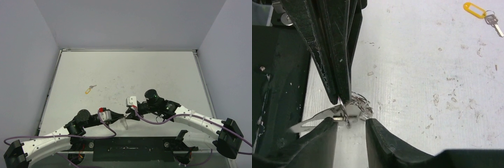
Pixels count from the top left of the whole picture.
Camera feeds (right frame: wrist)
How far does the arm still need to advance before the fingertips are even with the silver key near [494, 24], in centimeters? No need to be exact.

27 centimeters in the pointing direction.

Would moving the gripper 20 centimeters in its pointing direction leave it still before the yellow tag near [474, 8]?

Yes

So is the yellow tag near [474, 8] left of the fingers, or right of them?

Right, no doubt.

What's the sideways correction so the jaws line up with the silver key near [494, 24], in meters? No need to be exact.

That's 0.29 meters right.

